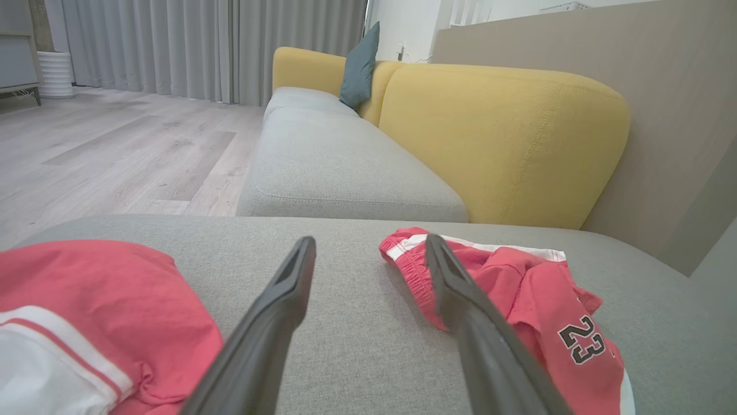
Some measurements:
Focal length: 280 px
Estimate how far from the lens the surface at x=326, y=394 is. A rough figure will do.
203 mm

what depth is the surface at x=595, y=165 at
A rough figure will do.
658 mm

In this image, which is closer: the surface at x=443, y=122 or the yellow backrest @ x=506, y=143?
the yellow backrest @ x=506, y=143

Along the viewing direction, how far away is the surface at x=314, y=30? A rough figure will do.
3101 mm

Under 1000 mm from the camera, the surface at x=531, y=151? (yes/no)
yes

what is distance between the yellow backrest @ x=506, y=143 and the surface at x=531, y=151
A rough figure will do.
62 mm

Would you say the surface at x=318, y=313 or the surface at x=584, y=178 is farther from the camera?
the surface at x=584, y=178

